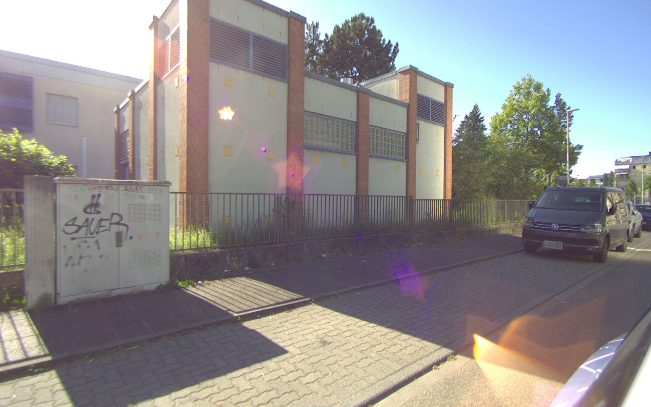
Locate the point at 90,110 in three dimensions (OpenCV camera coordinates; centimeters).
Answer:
(-1290, -478, 1882)

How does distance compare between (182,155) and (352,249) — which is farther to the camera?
(352,249)

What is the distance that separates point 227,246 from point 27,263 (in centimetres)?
306

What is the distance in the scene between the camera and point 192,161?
749cm

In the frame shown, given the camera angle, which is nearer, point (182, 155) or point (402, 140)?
point (182, 155)

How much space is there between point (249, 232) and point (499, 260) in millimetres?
6171

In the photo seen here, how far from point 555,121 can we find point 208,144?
1561 inches

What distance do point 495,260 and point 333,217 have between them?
4508 mm

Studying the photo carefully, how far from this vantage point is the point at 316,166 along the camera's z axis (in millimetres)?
9919

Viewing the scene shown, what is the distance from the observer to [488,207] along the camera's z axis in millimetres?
13922

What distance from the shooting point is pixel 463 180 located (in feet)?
62.0

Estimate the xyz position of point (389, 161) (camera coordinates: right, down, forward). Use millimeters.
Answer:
(2451, -1320, 12114)

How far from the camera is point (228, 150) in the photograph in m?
8.13

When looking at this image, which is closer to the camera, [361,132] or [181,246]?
[181,246]

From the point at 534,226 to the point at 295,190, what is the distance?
6.70m

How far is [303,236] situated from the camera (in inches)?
309

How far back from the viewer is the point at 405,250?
358 inches

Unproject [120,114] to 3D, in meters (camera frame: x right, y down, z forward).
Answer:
(-8.06, -3.28, 13.54)

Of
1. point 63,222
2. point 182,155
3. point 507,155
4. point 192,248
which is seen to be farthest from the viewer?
point 507,155

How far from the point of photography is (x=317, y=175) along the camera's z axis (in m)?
9.98

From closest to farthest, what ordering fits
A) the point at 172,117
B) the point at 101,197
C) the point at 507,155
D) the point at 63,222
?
the point at 63,222, the point at 101,197, the point at 172,117, the point at 507,155

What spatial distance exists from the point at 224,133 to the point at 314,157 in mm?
2788

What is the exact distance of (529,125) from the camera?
3497cm
